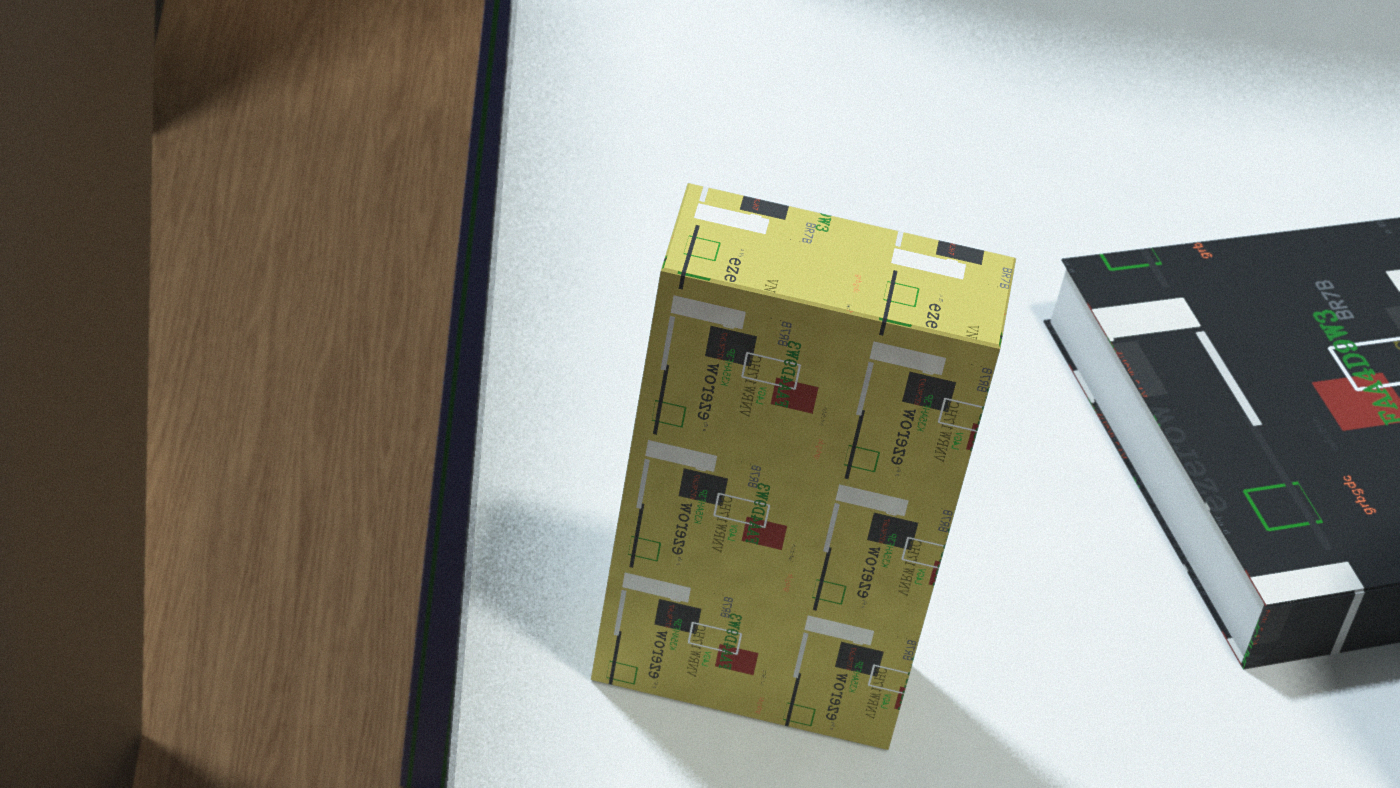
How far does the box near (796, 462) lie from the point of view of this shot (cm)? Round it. roughly 88 cm
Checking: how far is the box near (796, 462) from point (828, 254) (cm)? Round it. roughly 6 cm
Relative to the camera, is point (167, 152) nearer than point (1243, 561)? no
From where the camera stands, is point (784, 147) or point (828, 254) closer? point (828, 254)
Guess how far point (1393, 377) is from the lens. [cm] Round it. roughly 107 cm
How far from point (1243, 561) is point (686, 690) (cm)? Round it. roughly 19 cm
